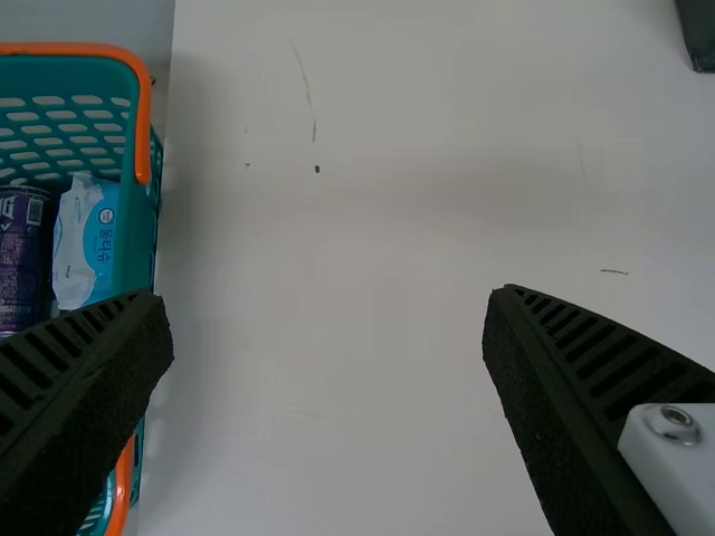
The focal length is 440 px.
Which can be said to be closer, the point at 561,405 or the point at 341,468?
the point at 561,405

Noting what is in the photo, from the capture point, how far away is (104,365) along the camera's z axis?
0.275 ft

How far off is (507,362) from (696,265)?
356 mm

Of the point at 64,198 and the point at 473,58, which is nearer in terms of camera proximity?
the point at 473,58

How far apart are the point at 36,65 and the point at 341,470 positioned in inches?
13.87

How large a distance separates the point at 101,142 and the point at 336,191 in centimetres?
21.9

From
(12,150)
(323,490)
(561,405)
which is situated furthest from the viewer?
(12,150)

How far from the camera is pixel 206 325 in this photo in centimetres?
32.4

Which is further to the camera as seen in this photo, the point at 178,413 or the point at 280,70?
the point at 280,70

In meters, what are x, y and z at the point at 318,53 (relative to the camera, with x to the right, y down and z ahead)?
(-0.035, -0.187, 0.390)

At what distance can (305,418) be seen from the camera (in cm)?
31.1

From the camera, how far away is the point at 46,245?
1.468ft

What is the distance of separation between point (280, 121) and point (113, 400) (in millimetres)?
321

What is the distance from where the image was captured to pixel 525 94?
1.279ft

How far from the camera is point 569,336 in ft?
0.30

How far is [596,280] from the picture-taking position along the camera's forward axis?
0.35m

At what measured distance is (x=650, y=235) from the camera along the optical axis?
361 mm

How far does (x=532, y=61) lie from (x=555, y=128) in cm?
7.1

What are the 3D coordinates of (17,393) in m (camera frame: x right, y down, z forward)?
(-0.060, 0.023, 0.076)

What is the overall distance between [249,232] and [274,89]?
0.433 ft

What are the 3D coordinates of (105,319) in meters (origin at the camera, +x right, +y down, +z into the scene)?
(-0.057, 0.013, 0.098)

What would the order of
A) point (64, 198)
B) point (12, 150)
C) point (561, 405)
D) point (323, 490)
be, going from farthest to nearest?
1. point (64, 198)
2. point (12, 150)
3. point (323, 490)
4. point (561, 405)

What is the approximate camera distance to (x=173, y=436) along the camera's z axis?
30.3 centimetres
